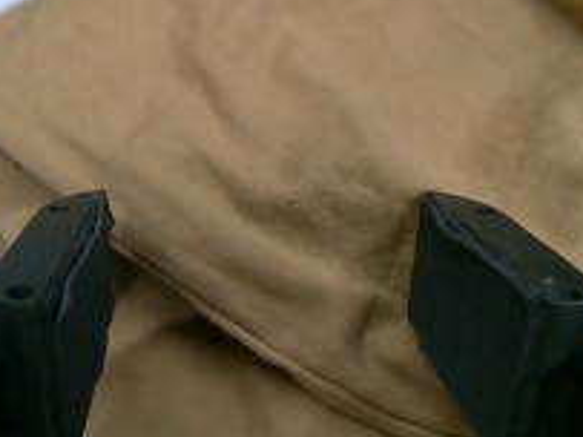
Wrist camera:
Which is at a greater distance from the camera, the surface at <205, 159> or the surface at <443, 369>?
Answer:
surface at <205, 159>
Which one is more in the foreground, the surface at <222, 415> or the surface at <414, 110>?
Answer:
surface at <222, 415>
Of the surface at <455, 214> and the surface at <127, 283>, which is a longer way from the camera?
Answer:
surface at <127, 283>
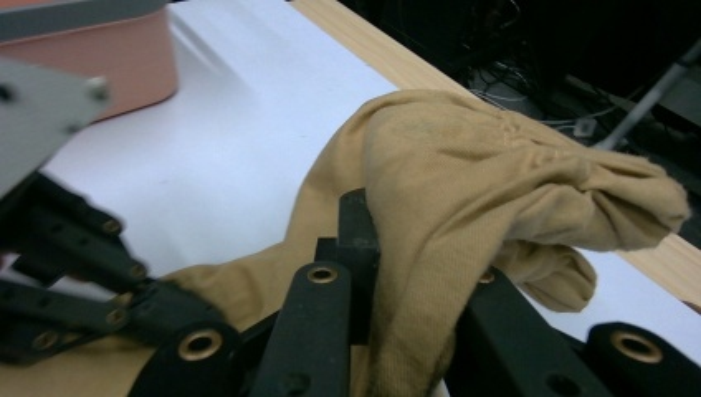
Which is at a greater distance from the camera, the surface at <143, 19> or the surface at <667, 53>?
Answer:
surface at <667, 53>
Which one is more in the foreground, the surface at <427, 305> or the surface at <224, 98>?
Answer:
surface at <427, 305>
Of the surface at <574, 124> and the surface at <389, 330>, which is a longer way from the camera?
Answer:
surface at <574, 124>
